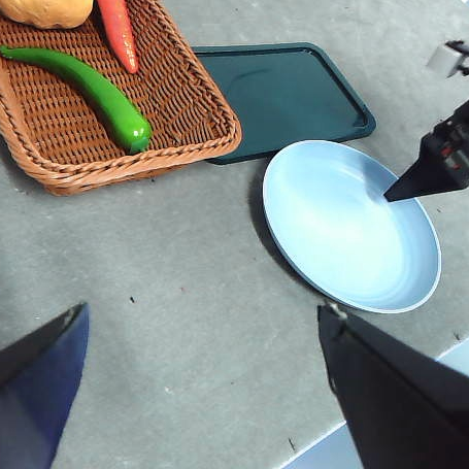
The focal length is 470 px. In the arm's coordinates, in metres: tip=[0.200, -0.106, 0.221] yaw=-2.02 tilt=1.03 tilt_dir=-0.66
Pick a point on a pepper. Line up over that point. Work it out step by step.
Pepper: pixel (128, 126)
Going straight down, the gripper lands at: (99, 457)
Error right in the image ≈ -0.014 m (measured parallel to the ground, though from here the point appears right of the landing spot)
Error up in the image ≈ 0.243 m
Image right, in the arm's axes = (cos(yaw), sin(yaw)) = (cos(-2.02), sin(-2.02)) = (-0.434, -0.901)
Image up, in the arm's axes = (-sin(yaw), cos(yaw)) = (0.901, -0.434)
Move = error right × image right + error up × image up = -0.014 × (-0.434, -0.901) + 0.243 × (0.901, -0.434) = (0.225, -0.093) m
Goal = tip + move = (0.200, -0.106) + (0.225, -0.093) = (0.425, -0.199) m
Distance to move = √(0.225² + (-0.093)²) = 0.243 m
Lined up before the move (within 0.02 m)? 0.243 ≥ 0.02, so no
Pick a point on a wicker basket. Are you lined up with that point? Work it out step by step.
Wicker basket: pixel (59, 143)
Going straight down, the gripper lands at: (99, 457)
Error right in the image ≈ -0.067 m
Error up in the image ≈ 0.235 m
Image right, in the arm's axes = (cos(yaw), sin(yaw)) = (cos(-2.02), sin(-2.02)) = (-0.434, -0.901)
Image up, in the arm's axes = (-sin(yaw), cos(yaw)) = (0.901, -0.434)
Move = error right × image right + error up × image up = -0.067 × (-0.434, -0.901) + 0.235 × (0.901, -0.434) = (0.241, -0.042) m
Goal = tip + move = (0.200, -0.106) + (0.241, -0.042) = (0.441, -0.148) m
Distance to move = √(0.241² + (-0.042)²) = 0.245 m
Lined up (within 0.02 m)? 0.245 ≥ 0.02, so no
